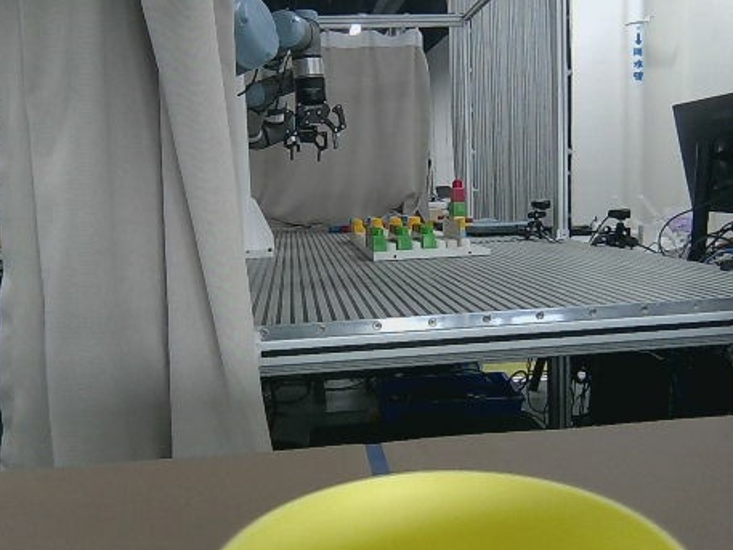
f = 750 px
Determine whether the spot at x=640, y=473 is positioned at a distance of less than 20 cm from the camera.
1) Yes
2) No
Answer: 2
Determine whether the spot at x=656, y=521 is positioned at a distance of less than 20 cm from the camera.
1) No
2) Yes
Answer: 1
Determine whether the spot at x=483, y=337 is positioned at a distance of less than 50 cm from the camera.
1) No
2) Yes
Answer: 1
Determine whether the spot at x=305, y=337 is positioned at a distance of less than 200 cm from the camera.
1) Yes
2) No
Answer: 1
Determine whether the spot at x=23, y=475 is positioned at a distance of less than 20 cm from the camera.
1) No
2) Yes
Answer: 1
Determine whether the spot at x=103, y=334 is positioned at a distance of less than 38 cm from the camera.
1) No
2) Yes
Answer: 1
